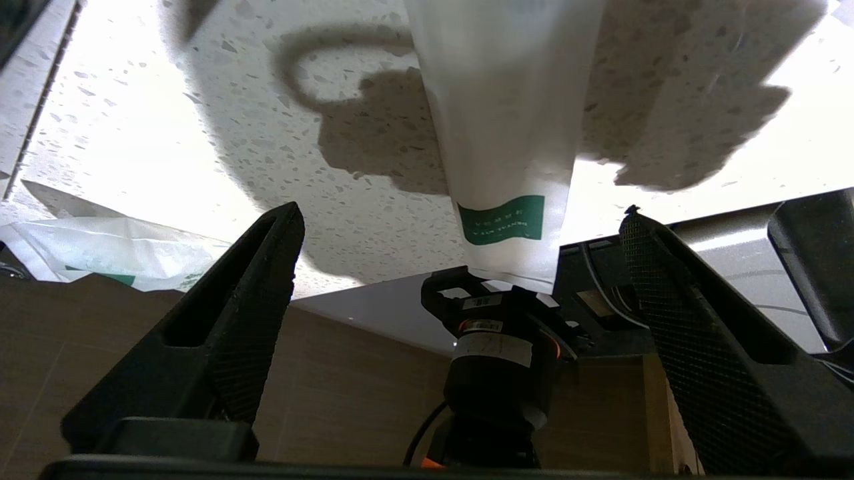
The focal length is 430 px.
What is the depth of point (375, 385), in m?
1.63
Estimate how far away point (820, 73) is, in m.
0.09
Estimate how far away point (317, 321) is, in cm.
151.6
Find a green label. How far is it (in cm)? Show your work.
Pixel: (511, 221)
Opposite edges: (461, 224), (542, 216)
Apparent size = √((542 − 461)² + (224 − 216)²) = 81 px
True size ≈ 2.7 cm
Distance from the camera = focal length × true size / apparent size = 430 × 2.7 / 81 = 14.3 cm
